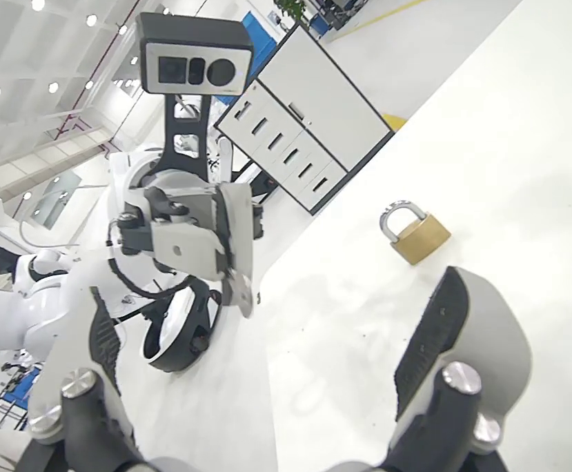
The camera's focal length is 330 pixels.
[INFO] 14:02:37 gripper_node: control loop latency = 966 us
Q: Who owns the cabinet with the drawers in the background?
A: The photo can't tell us who owns it.
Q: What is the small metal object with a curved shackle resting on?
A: It is resting on a white tabletop.
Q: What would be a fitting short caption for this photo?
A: Robot gripper approaching a padlock
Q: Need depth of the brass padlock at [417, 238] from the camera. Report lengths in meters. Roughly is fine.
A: 0.3 m
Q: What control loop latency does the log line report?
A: 966 us
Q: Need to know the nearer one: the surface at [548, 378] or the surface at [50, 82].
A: the surface at [548, 378]
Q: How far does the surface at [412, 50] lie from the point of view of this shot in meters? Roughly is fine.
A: 3.0 m
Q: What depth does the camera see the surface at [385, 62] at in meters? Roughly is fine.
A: 3.4 m
